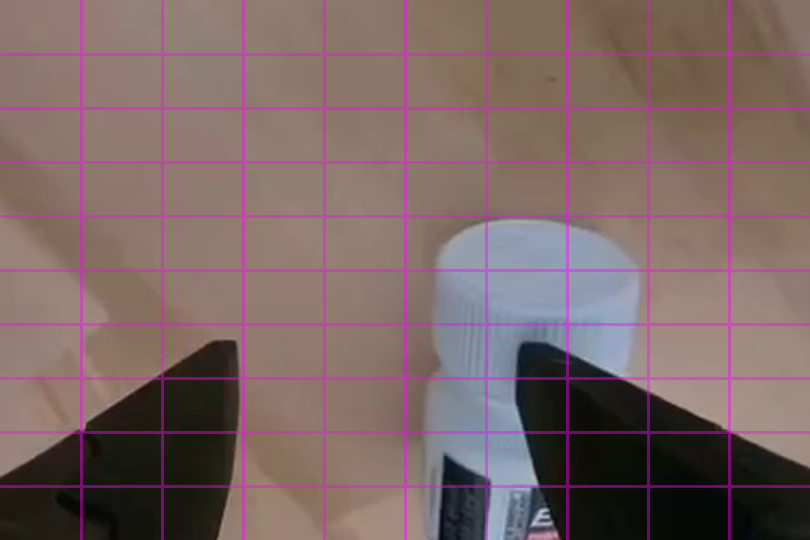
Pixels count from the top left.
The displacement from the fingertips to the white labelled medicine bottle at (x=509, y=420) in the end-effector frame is 21 millimeters to the right, 12 millimeters down and 3 millimeters forward.
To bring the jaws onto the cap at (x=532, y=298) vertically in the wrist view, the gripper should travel 10 millimeters up.
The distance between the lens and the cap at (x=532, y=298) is 110 millimeters.
